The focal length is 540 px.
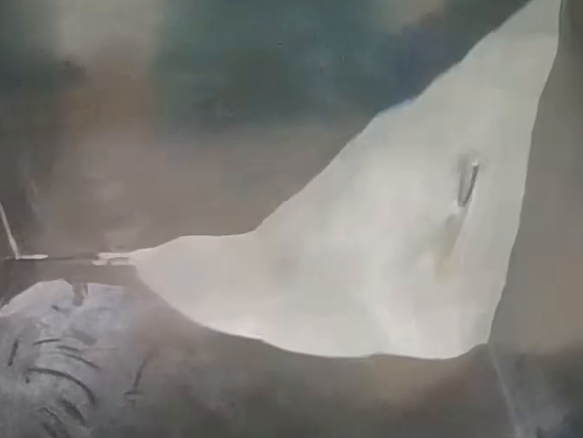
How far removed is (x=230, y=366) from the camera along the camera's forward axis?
2.156 feet

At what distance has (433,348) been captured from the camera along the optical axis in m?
0.698

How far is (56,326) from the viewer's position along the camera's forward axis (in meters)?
0.674

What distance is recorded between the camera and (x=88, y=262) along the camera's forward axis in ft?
2.565

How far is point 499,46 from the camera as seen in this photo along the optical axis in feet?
1.970

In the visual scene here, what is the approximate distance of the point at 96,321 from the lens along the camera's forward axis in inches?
27.06

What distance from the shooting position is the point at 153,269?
778 mm

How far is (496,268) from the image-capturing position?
670 millimetres
